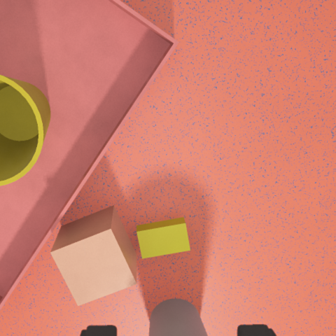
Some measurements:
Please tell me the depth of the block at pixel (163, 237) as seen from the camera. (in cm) 35.4
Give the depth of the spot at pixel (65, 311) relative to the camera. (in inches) 15.0
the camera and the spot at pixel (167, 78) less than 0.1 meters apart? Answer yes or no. No
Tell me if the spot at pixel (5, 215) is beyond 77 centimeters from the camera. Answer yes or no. No
